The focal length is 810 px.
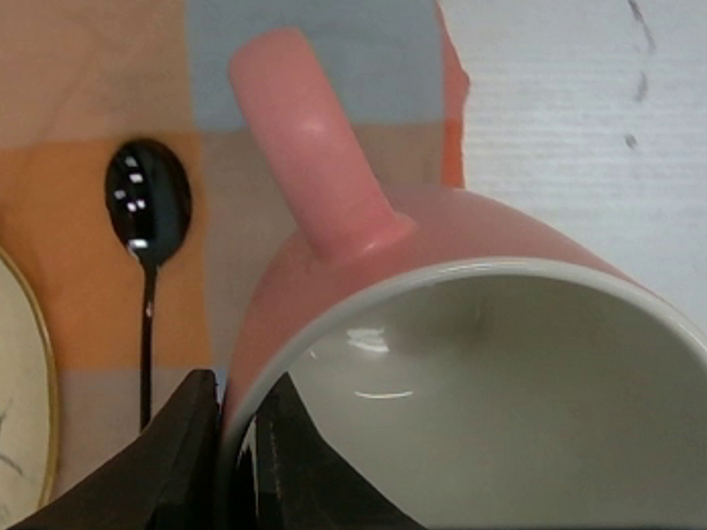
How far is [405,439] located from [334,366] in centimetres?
2.6

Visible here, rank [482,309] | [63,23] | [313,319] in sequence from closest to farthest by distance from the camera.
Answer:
[313,319]
[482,309]
[63,23]

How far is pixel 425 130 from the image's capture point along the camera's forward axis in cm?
31.7

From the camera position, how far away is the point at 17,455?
0.336 meters

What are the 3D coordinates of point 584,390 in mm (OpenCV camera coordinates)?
(48, 26, 173)

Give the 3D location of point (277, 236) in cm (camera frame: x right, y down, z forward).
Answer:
(-3.1, -1.2, 32.6)

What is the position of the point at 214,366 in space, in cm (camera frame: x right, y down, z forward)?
(-5.9, 4.3, 33.3)

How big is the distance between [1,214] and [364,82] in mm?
163

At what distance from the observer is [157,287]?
0.333 m

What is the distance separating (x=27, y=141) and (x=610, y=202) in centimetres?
24.3

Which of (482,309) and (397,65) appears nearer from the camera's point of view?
(482,309)

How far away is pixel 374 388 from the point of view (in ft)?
0.670

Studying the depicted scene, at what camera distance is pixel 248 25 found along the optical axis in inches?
12.22

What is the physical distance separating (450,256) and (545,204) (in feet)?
0.775

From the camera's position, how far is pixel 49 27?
305 millimetres

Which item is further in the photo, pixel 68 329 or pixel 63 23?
pixel 68 329

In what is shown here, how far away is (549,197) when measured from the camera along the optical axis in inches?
13.57

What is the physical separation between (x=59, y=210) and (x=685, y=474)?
0.870 feet

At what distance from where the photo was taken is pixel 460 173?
1.059 ft

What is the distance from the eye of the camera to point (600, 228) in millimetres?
344

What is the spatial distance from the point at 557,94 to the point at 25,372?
0.835 feet

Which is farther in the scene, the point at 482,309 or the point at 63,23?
the point at 63,23

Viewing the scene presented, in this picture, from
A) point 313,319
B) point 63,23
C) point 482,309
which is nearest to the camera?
point 313,319
